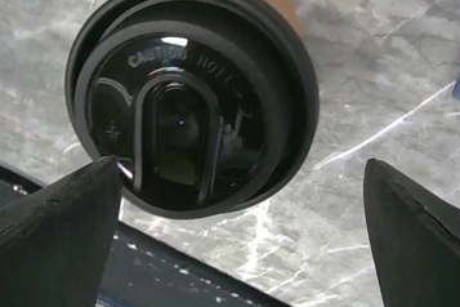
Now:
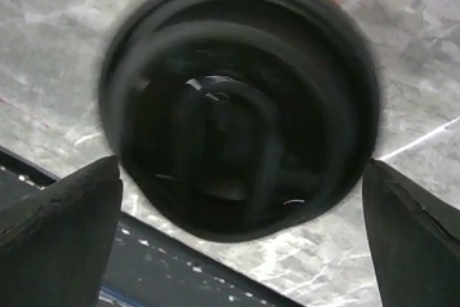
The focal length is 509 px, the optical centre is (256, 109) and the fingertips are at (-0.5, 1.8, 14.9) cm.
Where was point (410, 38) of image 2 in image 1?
[362, 35]
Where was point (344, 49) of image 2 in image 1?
[276, 42]
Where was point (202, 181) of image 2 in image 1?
[159, 166]
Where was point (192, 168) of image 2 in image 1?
[150, 154]
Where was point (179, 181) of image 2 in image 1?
[139, 165]
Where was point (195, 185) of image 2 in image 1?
[153, 169]
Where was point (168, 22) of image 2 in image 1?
[122, 25]
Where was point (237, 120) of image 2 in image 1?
[187, 110]
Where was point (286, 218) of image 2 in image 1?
[231, 198]
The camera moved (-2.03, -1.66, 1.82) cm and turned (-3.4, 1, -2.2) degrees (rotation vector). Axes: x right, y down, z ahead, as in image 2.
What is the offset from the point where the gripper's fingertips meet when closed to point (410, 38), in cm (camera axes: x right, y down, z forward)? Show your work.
Same point in image 1: (362, 35)
Lens distortion: small
Corrected for the turn = (362, 35) rotated by (3.4, -1, 2.2) degrees = (357, 8)
Shift in x = 357 - 410 = -53 px
Pixels from centre = 357 - 256 = 101 px
Depth = (focal length * move right - pixels from centre * move ahead) / shift = (509 * (-2.03) - 101 * 1.82) / (-53) = (-1033.27 - 183.82) / (-53) = -1217.09 / (-53) = 23.0 cm
Right of the camera = (x - centre x) * depth / focal length = (410 - 256) * 23.0 / 509 = 7.0 cm
Down from the camera = (y - centre y) * depth / focal length = (38 - 109) * 23.0 / 509 = -3.2 cm
From the fingertips = (right, down, depth) - fingertips = (7.0, -3.2, 23.0) - (-0.5, 1.8, 14.9) = (7.5, -5.0, 8.1) cm
Would the fingertips close on that exact spot? no
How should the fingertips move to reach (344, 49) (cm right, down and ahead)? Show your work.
Same point in image 1: (276, 42)
Lens distortion: small
Corrected for the turn = (276, 42) rotated by (3.4, -1, 2.2) degrees = (270, 12)
Shift in x = 270 - 344 = -74 px
Pixels from centre = 270 - 256 = 14 px
Depth = (focal length * move right - pixels from centre * move ahead) / shift = (509 * (-2.03) - 14 * 1.82) / (-74) = (-1033.27 - 25.48) / (-74) = -1058.75 / (-74) = 14.3 cm
Right of the camera = (x - centre x) * depth / focal length = (344 - 256) * 14.3 / 509 = 2.5 cm
Down from the camera = (y - centre y) * depth / focal length = (49 - 109) * 14.3 / 509 = -1.7 cm
From the fingertips = (right, down, depth) - fingertips = (2.5, -1.7, 14.3) - (-0.5, 1.8, 14.9) = (3.0, -3.5, -0.6) cm
Would the fingertips close on that exact spot? no
